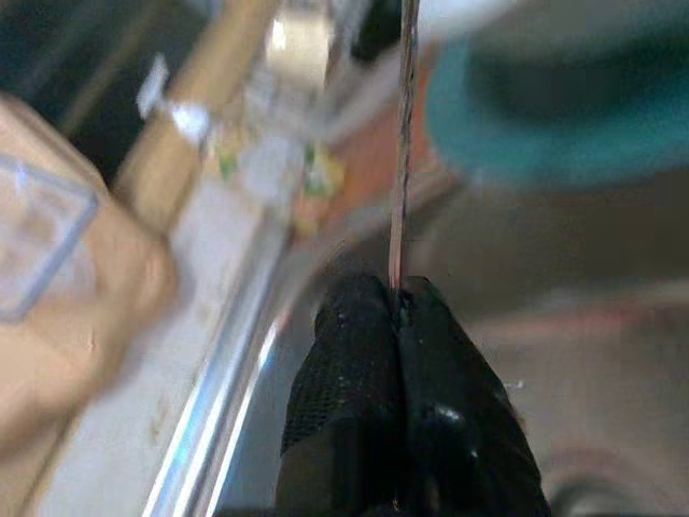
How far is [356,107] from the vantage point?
1.386 ft

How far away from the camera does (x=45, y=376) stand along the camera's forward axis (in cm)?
36.6

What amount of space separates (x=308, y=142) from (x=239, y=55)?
0.239m

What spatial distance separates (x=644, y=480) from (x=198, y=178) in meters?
0.465

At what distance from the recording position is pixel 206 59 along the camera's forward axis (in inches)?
22.77

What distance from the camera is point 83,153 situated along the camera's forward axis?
1.640ft

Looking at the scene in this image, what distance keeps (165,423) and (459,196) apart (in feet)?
1.114

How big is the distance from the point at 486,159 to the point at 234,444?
0.998 feet

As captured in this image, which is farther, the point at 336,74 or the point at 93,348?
the point at 336,74

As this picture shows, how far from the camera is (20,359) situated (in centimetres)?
36.2

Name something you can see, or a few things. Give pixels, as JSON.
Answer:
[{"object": "thin metal utensil", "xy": [405, 140]}]

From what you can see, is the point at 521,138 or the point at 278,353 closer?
the point at 521,138

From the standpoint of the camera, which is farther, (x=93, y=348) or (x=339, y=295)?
(x=93, y=348)

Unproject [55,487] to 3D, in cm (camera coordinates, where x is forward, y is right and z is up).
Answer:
(36.5, -24.3, -18.9)

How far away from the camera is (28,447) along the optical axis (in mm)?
368

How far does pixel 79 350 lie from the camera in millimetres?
380

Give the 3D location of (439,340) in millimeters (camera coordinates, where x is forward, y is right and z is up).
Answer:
(67, 14, -12)

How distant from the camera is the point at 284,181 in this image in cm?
39.6
